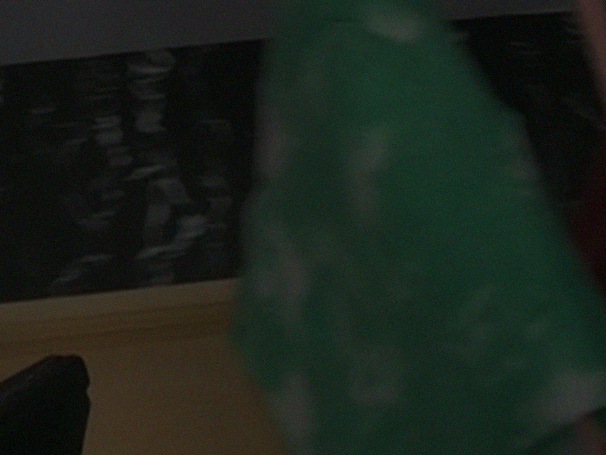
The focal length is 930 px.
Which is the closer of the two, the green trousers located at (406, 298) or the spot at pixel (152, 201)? the green trousers located at (406, 298)
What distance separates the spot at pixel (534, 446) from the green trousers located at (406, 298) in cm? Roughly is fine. 6 cm
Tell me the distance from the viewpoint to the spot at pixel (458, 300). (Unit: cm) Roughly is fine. 28 cm
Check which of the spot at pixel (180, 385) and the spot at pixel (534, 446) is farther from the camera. the spot at pixel (180, 385)
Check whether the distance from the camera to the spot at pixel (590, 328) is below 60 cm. yes
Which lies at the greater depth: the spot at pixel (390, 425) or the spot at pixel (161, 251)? the spot at pixel (161, 251)
